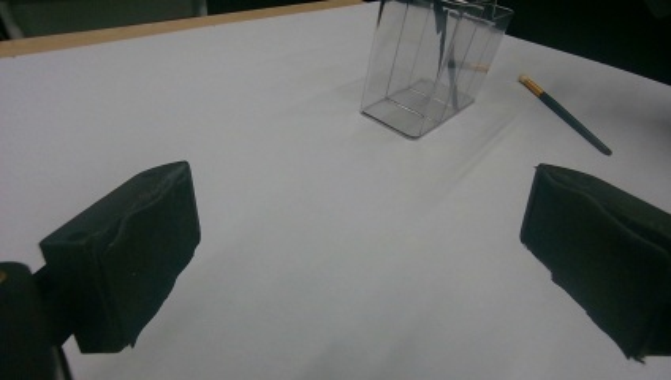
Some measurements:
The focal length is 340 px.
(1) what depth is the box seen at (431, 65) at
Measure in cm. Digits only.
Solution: 25.1
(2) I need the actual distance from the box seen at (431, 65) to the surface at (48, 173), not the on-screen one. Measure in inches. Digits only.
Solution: 10.1
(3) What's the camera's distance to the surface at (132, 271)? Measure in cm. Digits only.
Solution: 6.4
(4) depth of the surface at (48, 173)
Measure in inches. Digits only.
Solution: 7.7
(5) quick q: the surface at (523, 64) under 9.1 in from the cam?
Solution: no
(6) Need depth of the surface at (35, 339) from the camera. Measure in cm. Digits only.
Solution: 4.6
